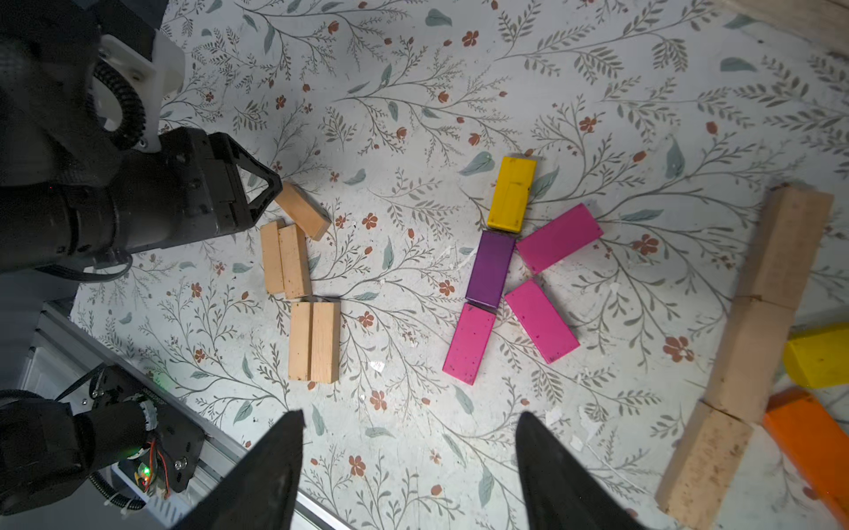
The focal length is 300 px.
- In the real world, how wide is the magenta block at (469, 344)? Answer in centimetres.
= 2.9
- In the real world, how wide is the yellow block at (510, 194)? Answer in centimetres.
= 2.9
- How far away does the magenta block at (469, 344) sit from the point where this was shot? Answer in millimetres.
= 258
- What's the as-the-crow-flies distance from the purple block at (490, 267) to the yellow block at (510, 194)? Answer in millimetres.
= 63
